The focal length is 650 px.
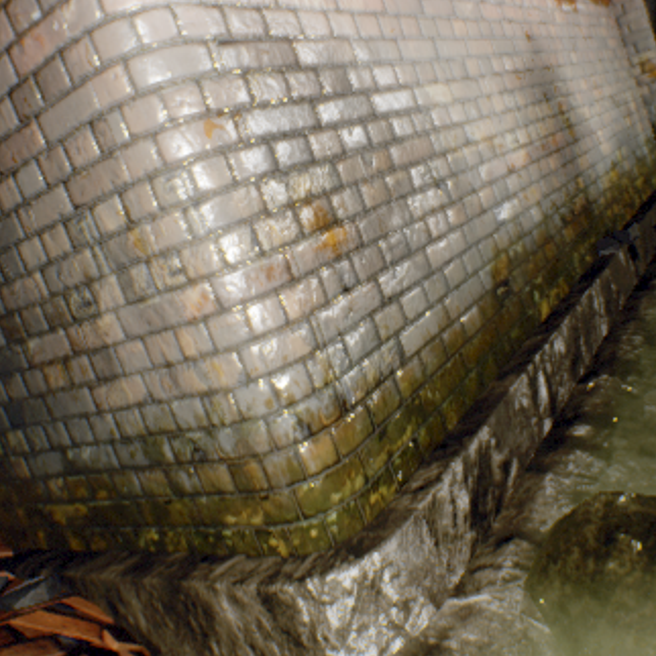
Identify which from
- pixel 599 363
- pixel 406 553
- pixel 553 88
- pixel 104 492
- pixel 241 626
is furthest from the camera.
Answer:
pixel 553 88

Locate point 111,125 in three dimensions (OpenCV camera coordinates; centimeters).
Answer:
(-53, -50, 157)

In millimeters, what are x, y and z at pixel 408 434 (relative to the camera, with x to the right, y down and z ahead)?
(237, 288, 1930)

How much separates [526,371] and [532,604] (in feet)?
2.80

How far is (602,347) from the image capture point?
2.91 metres

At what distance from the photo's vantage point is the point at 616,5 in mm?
5148

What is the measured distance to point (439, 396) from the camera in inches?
82.0

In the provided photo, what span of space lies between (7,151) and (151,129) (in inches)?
23.1

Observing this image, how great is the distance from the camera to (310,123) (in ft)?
5.95

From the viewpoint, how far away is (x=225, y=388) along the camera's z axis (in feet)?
5.52

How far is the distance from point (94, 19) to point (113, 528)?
5.07ft

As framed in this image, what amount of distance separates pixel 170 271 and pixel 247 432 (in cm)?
44

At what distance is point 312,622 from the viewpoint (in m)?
1.65

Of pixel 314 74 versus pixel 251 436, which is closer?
pixel 251 436

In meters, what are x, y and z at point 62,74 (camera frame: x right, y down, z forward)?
(-0.66, -0.64, 1.60)

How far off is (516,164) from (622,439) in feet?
4.30

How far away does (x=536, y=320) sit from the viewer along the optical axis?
2750mm

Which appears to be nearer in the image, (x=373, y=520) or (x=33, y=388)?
(x=373, y=520)

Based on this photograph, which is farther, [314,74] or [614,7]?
[614,7]

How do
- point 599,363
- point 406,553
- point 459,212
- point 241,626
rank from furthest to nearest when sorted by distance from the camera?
1. point 599,363
2. point 459,212
3. point 241,626
4. point 406,553

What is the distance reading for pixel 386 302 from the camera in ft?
6.40

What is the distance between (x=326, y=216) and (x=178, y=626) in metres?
1.19

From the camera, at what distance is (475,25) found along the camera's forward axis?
284cm
